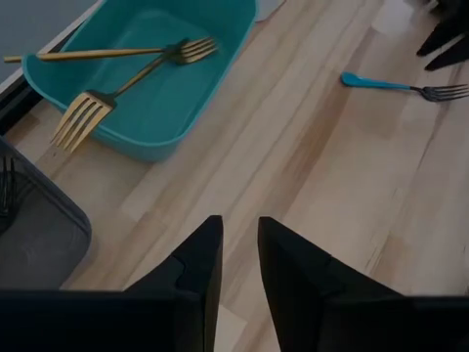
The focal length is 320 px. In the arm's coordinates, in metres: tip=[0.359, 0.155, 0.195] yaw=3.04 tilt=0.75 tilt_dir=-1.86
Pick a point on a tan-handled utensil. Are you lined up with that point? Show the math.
Tan-handled utensil: at (200, 45)
Going straight down, the gripper lands at: (191, 279)
Error right in the image ≈ 0.001 m
Error up in the image ≈ 0.257 m
Image right, in the arm's axes = (cos(yaw), sin(yaw)) = (cos(3.04), sin(3.04)) = (-0.995, 0.101)
Image up, in the arm's axes = (-sin(yaw), cos(yaw)) = (-0.101, -0.995)
Move = error right · image right + error up · image up = 0.001 · (-0.995, 0.101) + 0.257 · (-0.101, -0.995) = (-0.027, -0.256) m
New position = tip + move = (0.359, 0.155) + (-0.027, -0.256) = (0.332, -0.101) m
Distance to move = √((-0.027)² + (-0.256)²) = 0.257 m
Lined up (within 0.02 m)? 0.257 ≥ 0.02, so no
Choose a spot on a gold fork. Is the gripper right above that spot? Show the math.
Gold fork: at (92, 106)
Going straight down, the gripper lands at: (191, 279)
Error right in the image ≈ -0.090 m
Error up in the image ≈ 0.122 m
Image right, in the arm's axes = (cos(yaw), sin(yaw)) = (cos(3.04), sin(3.04)) = (-0.995, 0.101)
Image up, in the arm's axes = (-sin(yaw), cos(yaw)) = (-0.101, -0.995)
Move = error right · image right + error up · image up = -0.090 · (-0.995, 0.101) + 0.122 · (-0.101, -0.995) = (0.077, -0.130) m
New position = tip + move = (0.359, 0.155) + (0.077, -0.130) = (0.436, 0.025) m
Distance to move = √(0.077² + (-0.130)²) = 0.151 m
Lined up (within 0.02 m)? 0.151 ≥ 0.02, so no
